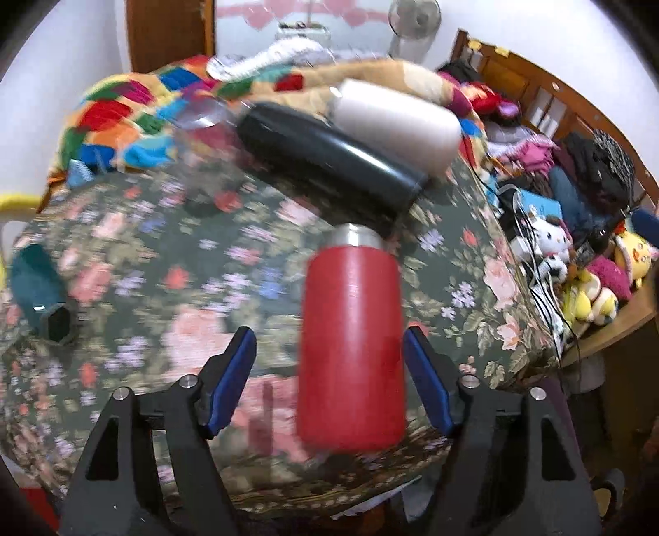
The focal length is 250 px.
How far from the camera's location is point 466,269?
216 mm

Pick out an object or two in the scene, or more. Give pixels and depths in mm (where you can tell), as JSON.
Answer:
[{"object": "floral cloth", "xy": [165, 264], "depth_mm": 183}, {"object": "dark green cup", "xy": [37, 293]}, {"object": "red cup", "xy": [350, 342], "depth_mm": 115}]

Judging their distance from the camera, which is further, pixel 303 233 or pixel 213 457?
pixel 303 233

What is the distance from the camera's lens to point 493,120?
31.69 inches

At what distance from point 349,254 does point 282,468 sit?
0.142 meters

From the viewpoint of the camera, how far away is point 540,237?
0.467 meters

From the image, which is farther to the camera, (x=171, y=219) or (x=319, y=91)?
(x=319, y=91)

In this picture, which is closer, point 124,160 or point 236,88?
point 124,160

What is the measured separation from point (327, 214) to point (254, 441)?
193 millimetres

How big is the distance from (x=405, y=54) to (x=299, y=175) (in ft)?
7.366

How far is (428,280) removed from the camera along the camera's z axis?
205 mm

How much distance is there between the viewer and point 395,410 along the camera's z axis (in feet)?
0.348

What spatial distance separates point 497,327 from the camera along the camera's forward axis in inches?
7.38

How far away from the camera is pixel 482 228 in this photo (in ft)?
0.816

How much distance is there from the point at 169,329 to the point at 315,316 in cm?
12.0

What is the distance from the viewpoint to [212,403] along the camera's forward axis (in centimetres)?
6.5

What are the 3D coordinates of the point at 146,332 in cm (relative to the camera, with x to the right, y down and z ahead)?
(-14.3, 5.1, 15.3)

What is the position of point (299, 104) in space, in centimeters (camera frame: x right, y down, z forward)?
(-7.6, -38.8, 51.8)
